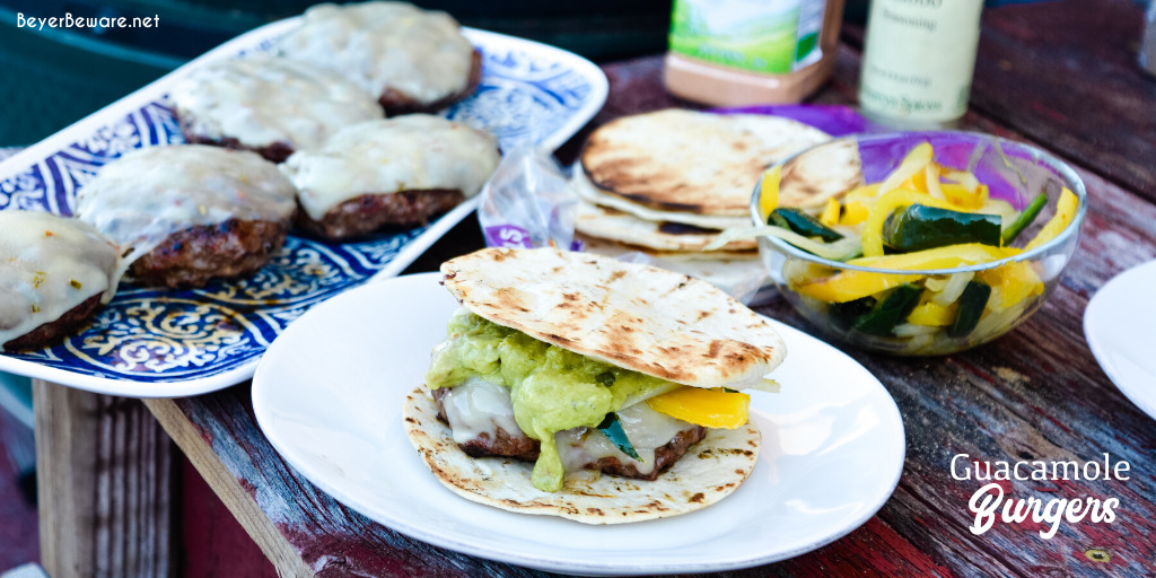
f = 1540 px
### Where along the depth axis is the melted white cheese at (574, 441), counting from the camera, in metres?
I'd say 0.617 metres.

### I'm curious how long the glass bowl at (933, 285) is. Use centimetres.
14.5 centimetres end to end.

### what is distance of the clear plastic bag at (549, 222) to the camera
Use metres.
Maybe 0.811 metres.

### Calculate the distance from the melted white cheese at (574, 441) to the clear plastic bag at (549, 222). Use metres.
About 0.217 metres, straight-line.

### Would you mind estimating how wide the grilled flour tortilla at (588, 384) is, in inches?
I'd say 5.4 inches.

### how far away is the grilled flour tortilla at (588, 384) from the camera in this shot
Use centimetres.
Approximately 60.5 centimetres.

